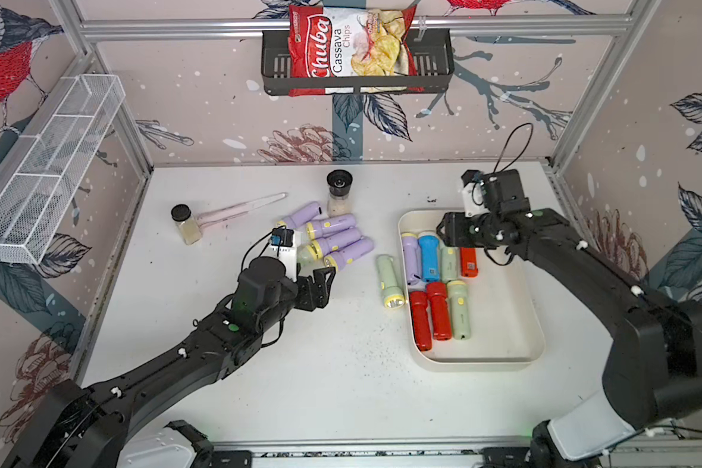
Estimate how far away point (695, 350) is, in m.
0.453
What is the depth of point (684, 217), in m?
0.817
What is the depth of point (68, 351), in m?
0.928
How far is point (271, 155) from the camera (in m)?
1.260
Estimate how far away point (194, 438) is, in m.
0.659
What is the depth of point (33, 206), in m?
0.737
